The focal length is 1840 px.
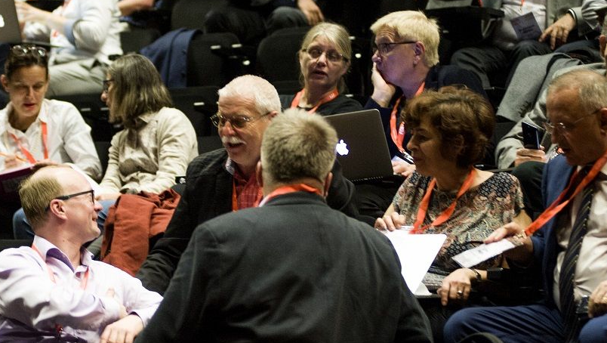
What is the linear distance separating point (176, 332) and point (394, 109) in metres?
3.97

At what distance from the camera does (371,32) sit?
10575 mm

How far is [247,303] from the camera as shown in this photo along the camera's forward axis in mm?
4089

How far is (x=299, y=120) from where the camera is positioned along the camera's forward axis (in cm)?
439

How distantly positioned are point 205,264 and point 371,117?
294 cm

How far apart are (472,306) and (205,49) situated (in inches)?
199

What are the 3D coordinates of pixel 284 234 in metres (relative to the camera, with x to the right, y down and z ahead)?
(-0.04, 0.14, 4.17)

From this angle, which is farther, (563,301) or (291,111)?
(563,301)

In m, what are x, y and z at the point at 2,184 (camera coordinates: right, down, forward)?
(-1.38, 0.06, 8.45)

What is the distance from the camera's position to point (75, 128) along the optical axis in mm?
9227

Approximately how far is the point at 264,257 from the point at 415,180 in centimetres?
233

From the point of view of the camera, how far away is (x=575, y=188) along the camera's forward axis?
18.6 feet

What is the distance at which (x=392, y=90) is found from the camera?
8.06 metres

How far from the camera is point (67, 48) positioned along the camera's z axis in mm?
11487

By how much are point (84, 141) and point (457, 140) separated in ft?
11.5

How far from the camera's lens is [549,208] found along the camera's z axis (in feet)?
18.7

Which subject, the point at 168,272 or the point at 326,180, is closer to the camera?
the point at 326,180

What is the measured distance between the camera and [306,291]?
415 cm

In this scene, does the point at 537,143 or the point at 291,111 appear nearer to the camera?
the point at 291,111

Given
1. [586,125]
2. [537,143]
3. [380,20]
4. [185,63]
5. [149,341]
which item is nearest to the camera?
[149,341]

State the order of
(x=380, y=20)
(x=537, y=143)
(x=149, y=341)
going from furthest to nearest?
(x=380, y=20) → (x=537, y=143) → (x=149, y=341)

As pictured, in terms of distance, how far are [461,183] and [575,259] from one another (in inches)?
28.9

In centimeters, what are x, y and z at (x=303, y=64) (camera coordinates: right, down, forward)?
(0, -48, 825)
